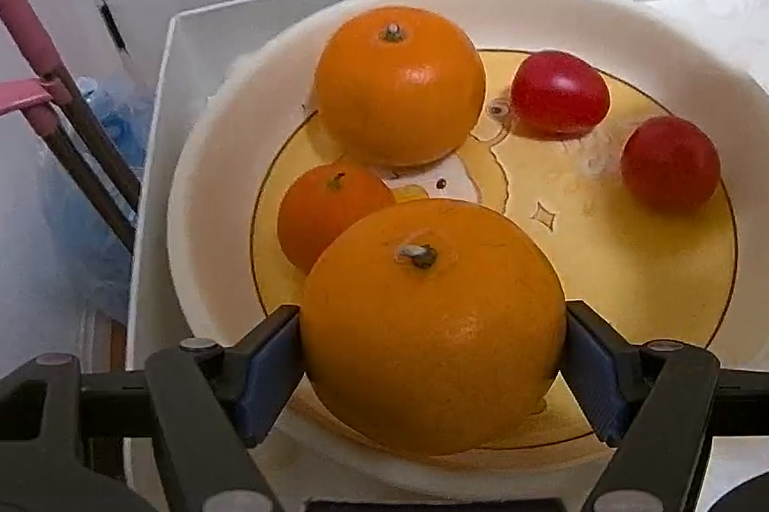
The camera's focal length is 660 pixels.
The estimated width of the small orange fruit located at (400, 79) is 5.8 cm.
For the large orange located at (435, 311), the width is 5.4 cm.
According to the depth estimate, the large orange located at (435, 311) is 12.3 cm from the camera.
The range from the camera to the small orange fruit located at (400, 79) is 21.1 cm.
